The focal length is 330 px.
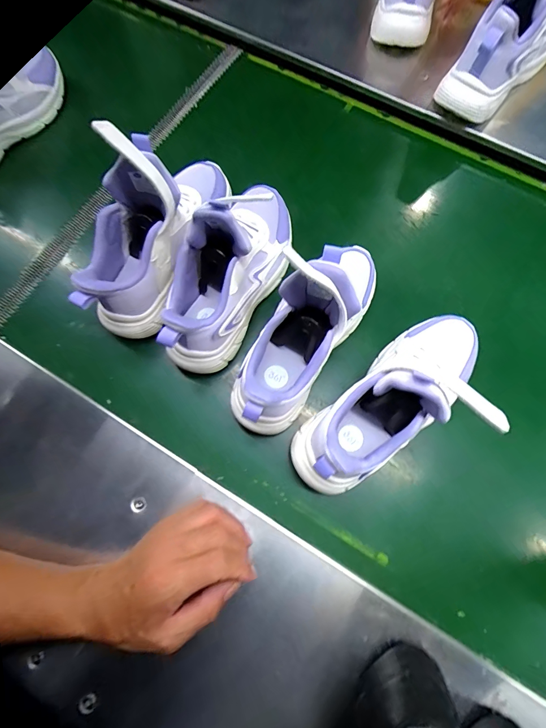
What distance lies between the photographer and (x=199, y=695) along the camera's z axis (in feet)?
0.99

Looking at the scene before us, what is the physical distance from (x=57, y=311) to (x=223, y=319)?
0.784 ft

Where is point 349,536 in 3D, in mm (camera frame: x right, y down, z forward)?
(82, 187, 362)

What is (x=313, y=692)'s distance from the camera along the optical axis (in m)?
0.30

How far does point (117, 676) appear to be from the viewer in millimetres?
305

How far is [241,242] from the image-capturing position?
307mm

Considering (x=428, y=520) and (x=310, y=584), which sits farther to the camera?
(x=428, y=520)

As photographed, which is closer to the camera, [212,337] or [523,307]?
[212,337]

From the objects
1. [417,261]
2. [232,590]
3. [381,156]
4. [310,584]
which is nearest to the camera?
[232,590]

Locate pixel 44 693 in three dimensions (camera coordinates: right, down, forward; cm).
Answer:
(-20.3, 29.3, 29.8)

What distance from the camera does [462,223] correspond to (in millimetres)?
439

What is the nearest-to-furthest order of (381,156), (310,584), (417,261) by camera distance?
(310,584) → (417,261) → (381,156)

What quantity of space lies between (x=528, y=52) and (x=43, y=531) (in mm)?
787

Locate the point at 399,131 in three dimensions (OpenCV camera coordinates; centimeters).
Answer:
(18.9, -34.7, 49.9)

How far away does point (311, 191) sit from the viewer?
504mm

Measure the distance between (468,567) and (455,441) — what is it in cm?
16.9

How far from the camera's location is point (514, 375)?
46.9 centimetres

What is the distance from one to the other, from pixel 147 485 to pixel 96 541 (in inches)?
2.82

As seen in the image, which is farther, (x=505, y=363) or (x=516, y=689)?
(x=505, y=363)

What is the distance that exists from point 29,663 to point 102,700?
0.246ft

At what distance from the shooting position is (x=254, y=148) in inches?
20.29

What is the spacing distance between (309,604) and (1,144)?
0.71 meters

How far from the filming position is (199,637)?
31.4 centimetres
